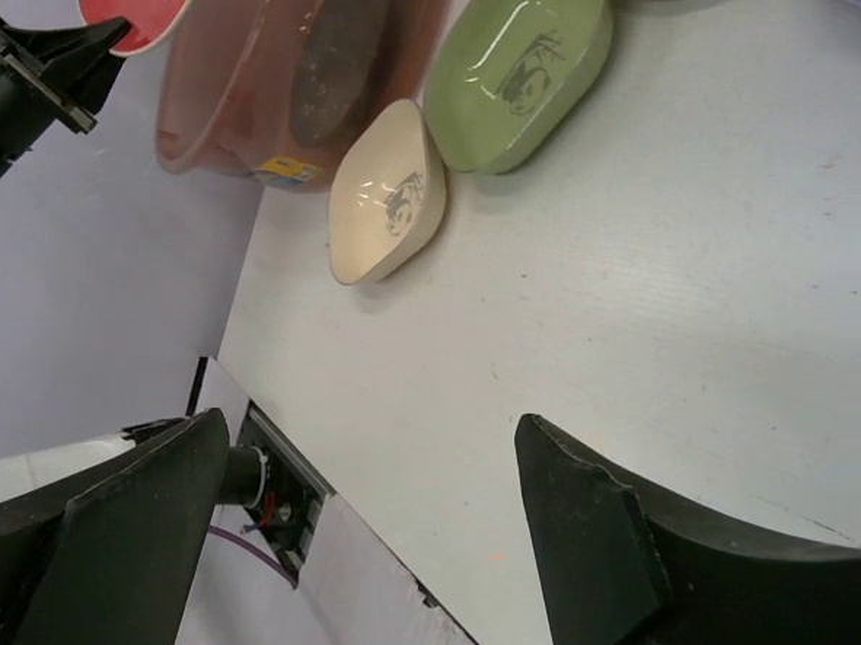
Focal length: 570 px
The Euclidean distance from the gripper fingertips to the green plate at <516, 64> is 36.0 centimeters.
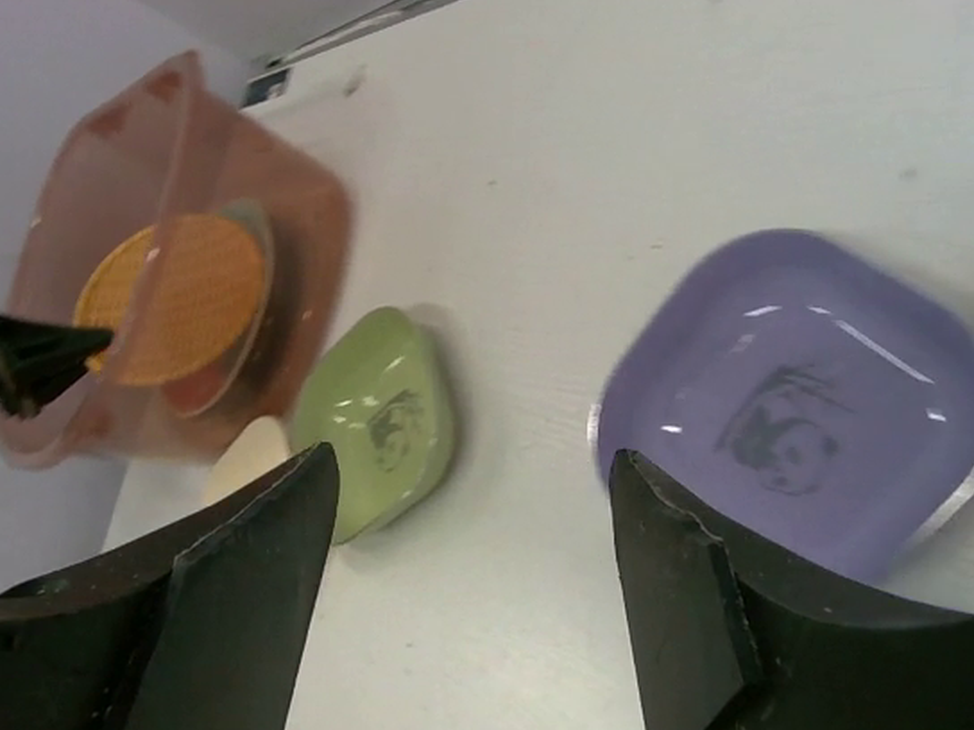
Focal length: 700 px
The Euclidean distance from the gripper fingertips to the green plate at <376, 399> is 37.0 centimeters.
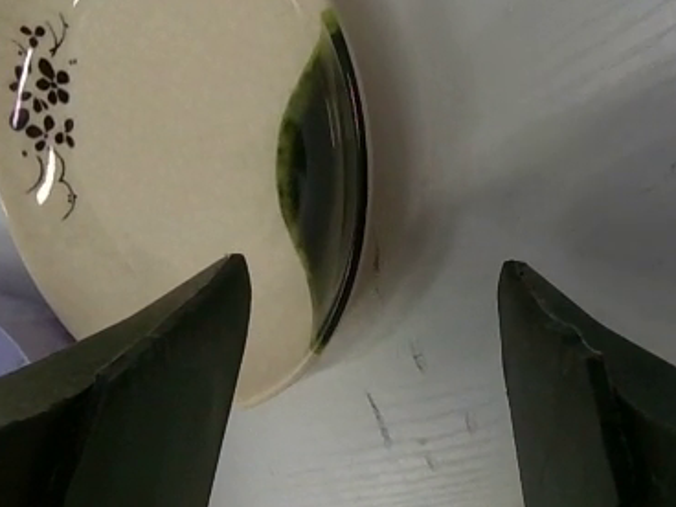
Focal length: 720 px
The Euclidean distance from the gripper fingertips to the plate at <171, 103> is 9.3 centimeters.
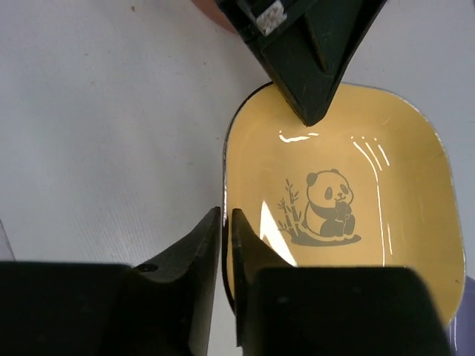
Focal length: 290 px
The Euclidean distance from the gripper fingertips to the yellow dish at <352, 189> is 9.4 centimeters.
